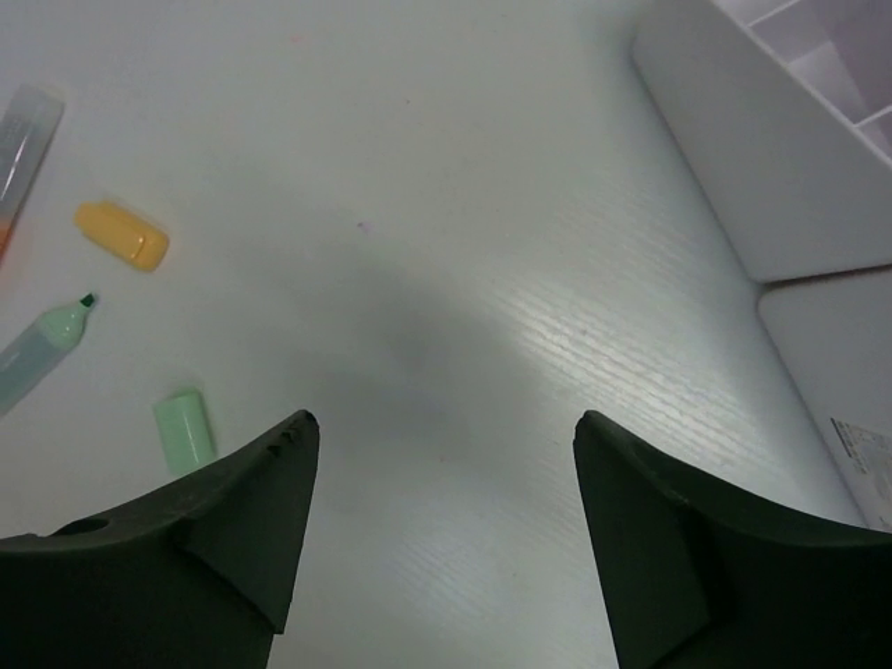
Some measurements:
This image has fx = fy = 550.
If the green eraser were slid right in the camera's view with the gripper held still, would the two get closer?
Yes
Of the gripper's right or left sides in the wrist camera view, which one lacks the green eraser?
Right
